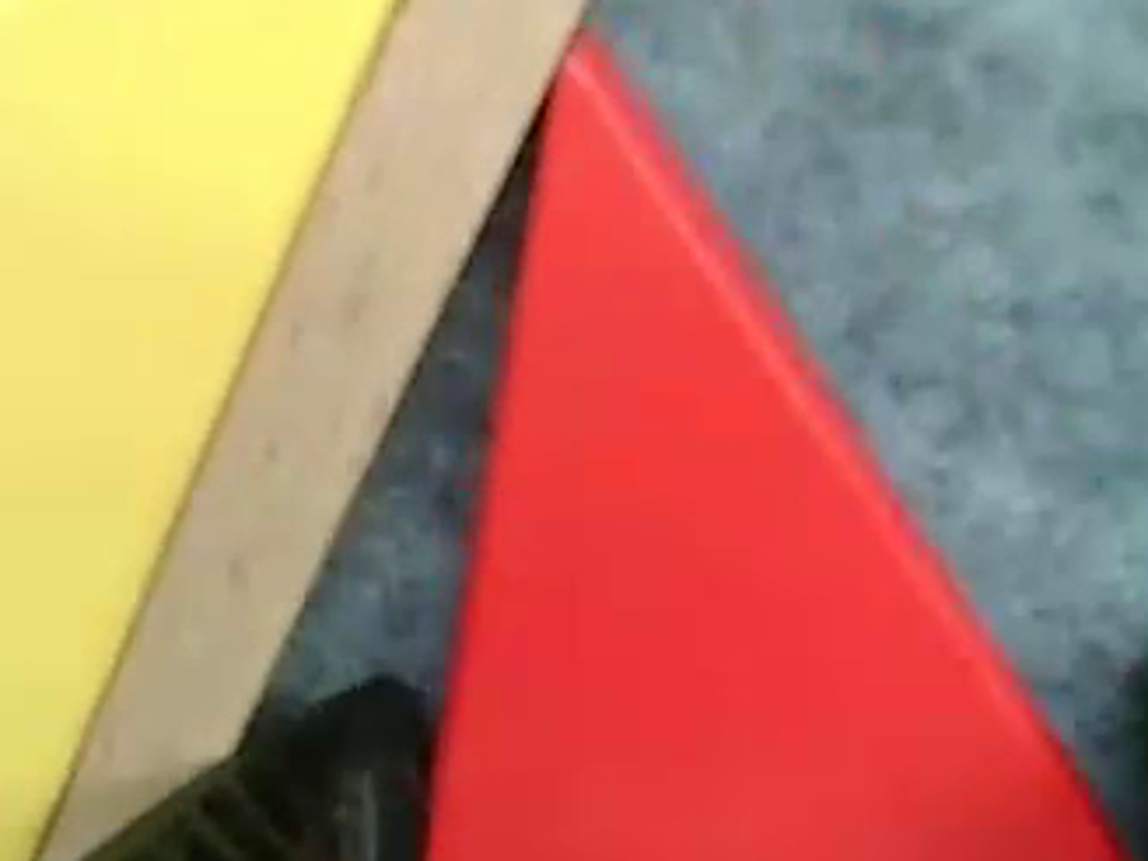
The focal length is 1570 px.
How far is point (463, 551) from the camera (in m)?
0.109
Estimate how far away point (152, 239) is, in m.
0.091
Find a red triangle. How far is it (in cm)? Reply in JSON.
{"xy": [757, 803], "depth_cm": 10.3}
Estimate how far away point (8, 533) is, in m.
0.099
